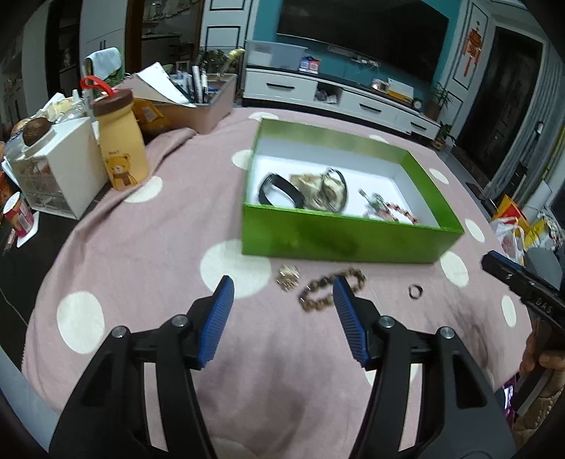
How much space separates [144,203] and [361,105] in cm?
197.0

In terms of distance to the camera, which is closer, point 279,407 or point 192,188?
point 279,407

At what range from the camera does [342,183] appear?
0.969 feet

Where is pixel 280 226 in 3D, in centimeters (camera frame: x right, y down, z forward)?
(-0.2, 0.2, 19.3)

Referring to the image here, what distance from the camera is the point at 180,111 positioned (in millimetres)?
344

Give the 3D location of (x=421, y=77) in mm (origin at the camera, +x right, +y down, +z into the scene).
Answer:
(1459, -1534, 1534)

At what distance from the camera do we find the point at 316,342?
17.6 cm

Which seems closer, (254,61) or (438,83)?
(254,61)

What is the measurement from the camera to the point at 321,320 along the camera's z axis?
0.192 m

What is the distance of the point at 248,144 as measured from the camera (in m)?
0.390

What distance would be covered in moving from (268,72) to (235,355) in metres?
1.865

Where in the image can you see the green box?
(339, 237)

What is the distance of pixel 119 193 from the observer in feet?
0.791

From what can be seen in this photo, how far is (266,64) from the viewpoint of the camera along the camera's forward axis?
143.0 cm

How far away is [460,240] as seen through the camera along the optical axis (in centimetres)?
31.2

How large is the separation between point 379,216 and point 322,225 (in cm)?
16.0

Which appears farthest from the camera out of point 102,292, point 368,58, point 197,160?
point 368,58

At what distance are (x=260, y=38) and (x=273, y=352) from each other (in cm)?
221.9
